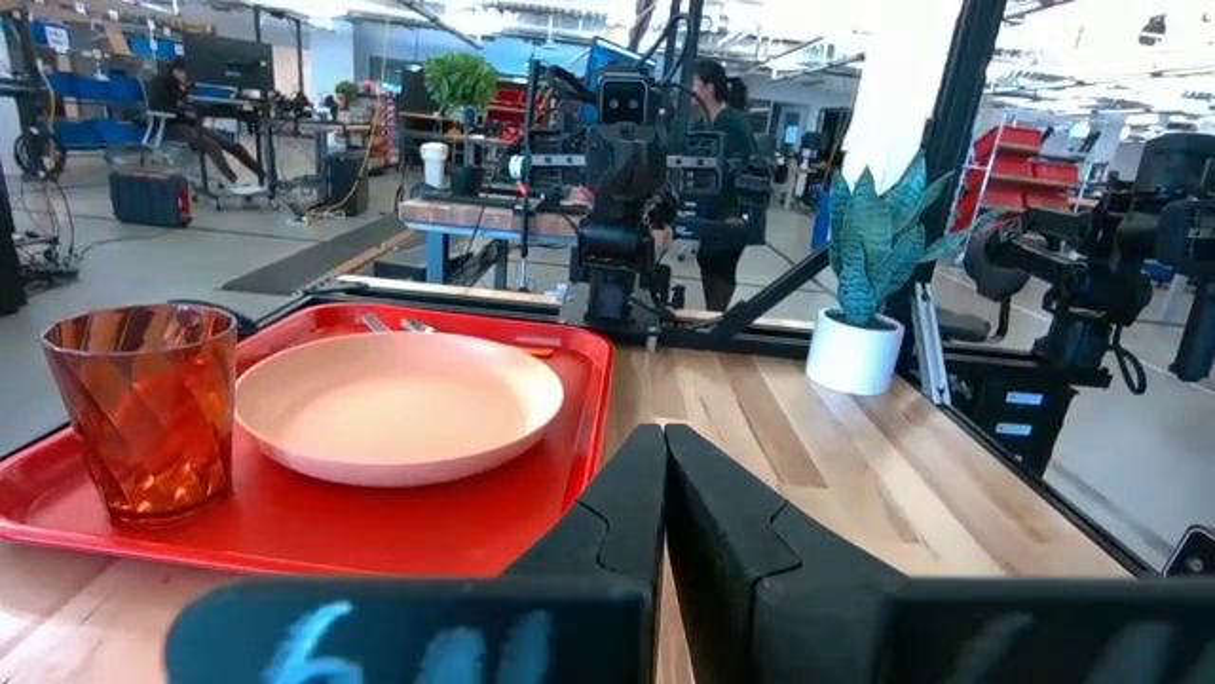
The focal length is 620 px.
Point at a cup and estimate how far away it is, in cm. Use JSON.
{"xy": [141, 360], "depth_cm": 32.1}
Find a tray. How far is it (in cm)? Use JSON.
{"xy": [300, 525], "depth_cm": 36.9}
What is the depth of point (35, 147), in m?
3.87
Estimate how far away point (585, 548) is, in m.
0.06
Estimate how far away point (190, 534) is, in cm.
35.2
